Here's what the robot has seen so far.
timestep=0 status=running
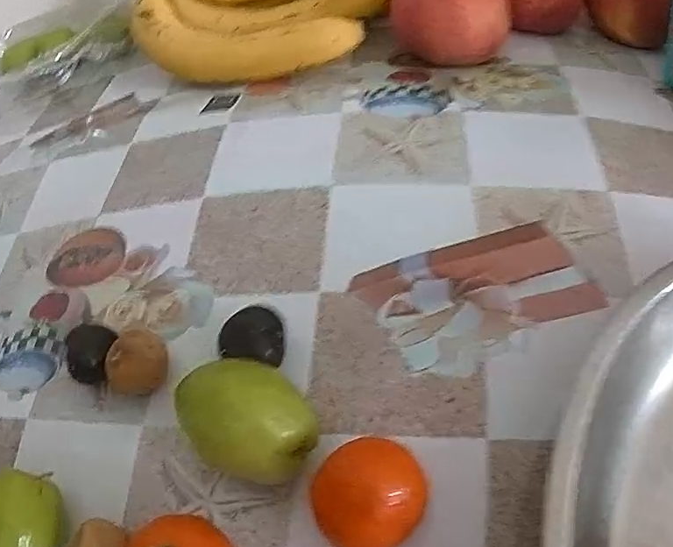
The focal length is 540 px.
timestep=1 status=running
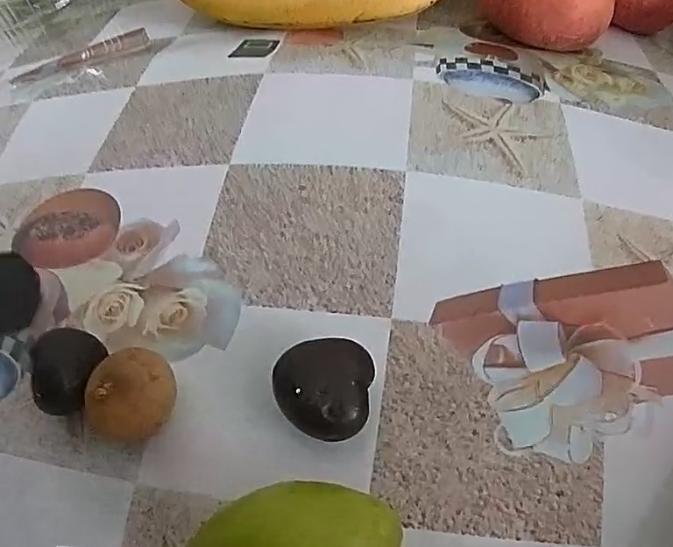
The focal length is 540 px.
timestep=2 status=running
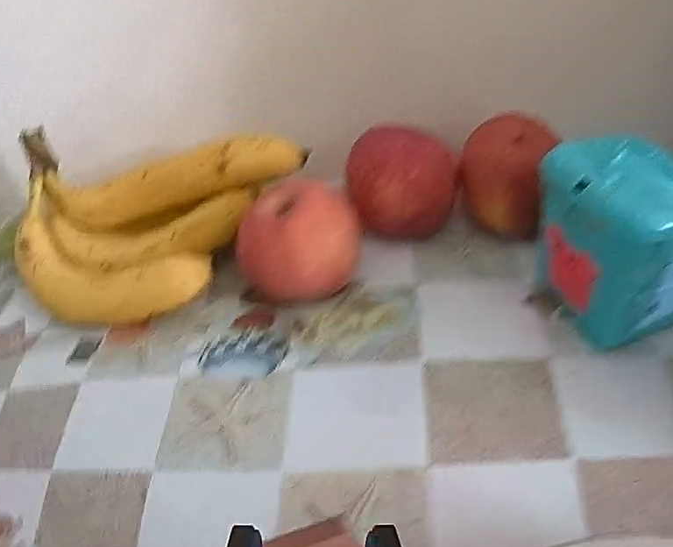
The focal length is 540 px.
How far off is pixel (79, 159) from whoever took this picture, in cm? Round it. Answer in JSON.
{"result_cm": 43}
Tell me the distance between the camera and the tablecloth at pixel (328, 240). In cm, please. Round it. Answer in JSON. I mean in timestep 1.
{"result_cm": 18}
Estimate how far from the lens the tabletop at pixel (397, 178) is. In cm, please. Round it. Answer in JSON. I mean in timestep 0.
{"result_cm": 26}
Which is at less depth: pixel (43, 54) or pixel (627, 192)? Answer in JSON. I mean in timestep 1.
{"result": "pixel (627, 192)"}
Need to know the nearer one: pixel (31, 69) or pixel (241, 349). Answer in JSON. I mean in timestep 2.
{"result": "pixel (241, 349)"}
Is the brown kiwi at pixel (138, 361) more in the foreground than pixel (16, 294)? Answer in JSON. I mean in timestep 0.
{"result": true}
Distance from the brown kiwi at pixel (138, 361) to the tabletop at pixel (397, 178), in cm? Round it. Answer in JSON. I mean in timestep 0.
{"result_cm": 14}
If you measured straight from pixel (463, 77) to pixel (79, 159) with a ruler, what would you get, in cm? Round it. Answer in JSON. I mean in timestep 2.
{"result_cm": 32}
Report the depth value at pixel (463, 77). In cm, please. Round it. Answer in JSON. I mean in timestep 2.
{"result_cm": 38}
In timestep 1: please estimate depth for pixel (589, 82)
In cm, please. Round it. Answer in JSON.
{"result_cm": 23}
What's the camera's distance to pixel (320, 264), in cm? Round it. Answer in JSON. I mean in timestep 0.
{"result_cm": 23}
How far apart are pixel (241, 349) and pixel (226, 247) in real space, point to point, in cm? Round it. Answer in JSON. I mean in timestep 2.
{"result_cm": 11}
